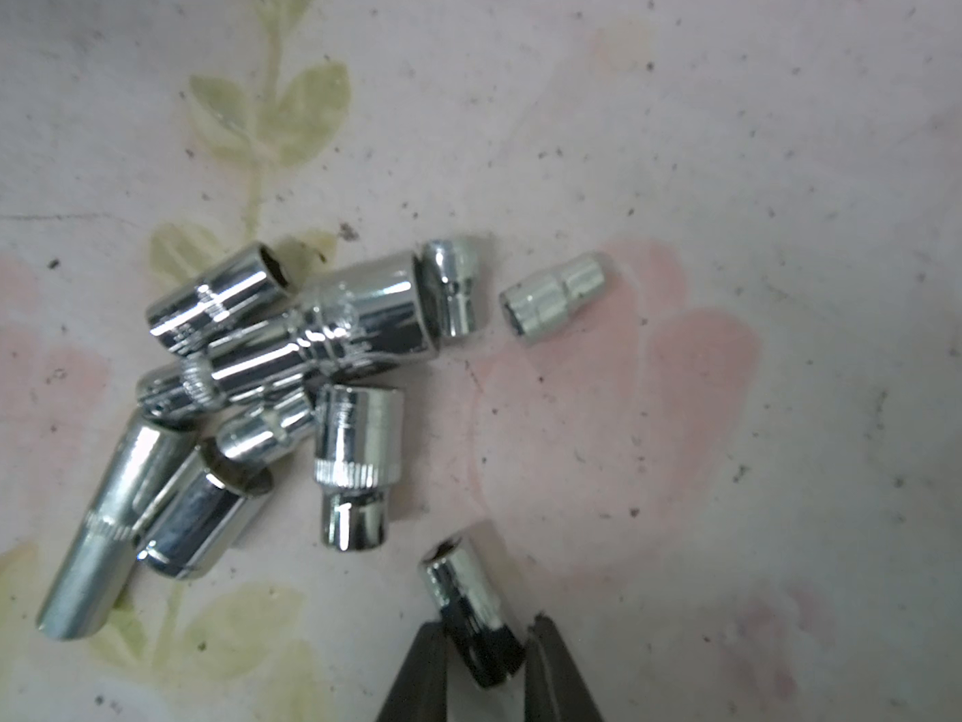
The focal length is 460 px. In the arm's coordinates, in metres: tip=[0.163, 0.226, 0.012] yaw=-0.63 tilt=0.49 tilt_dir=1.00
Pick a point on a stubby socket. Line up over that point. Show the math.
Stubby socket: pixel (243, 285)
Going straight down, the gripper lands at: (482, 648)
Error right in the picture ≈ -0.047 m
Error up in the picture ≈ 0.068 m
Picture right, in the arm's axes = (cos(yaw), sin(yaw)) = (cos(-0.63), sin(-0.63)) = (0.808, -0.589)
Picture up, in the arm's axes = (-sin(yaw), cos(yaw)) = (0.589, 0.808)
Move = error right × picture right + error up × picture up = -0.047 × (0.808, -0.589) + 0.068 × (0.589, 0.808) = (0.002, 0.083) m
New position = tip + move = (0.163, 0.226) + (0.002, 0.083) = (0.165, 0.309) m
Length of the move = √(0.002² + 0.083²) = 0.083 m
Lined up already (within 0.02 m)? 0.083 ≥ 0.02, so no
